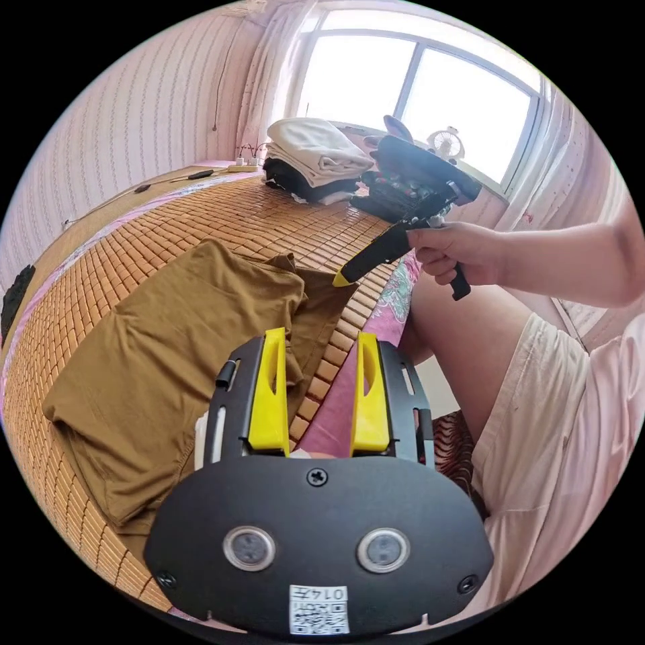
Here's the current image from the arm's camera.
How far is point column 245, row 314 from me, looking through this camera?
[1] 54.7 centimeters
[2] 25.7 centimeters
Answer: [2]
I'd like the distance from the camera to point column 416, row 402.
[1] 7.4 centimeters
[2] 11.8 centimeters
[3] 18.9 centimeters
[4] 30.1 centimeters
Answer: [1]
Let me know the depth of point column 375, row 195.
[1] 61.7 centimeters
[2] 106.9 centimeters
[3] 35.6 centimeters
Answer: [1]
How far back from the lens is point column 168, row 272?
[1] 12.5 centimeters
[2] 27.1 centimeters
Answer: [2]
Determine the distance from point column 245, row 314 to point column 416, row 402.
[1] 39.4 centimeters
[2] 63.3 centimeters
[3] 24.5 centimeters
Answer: [3]
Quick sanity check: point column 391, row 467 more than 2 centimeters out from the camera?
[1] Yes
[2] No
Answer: [1]
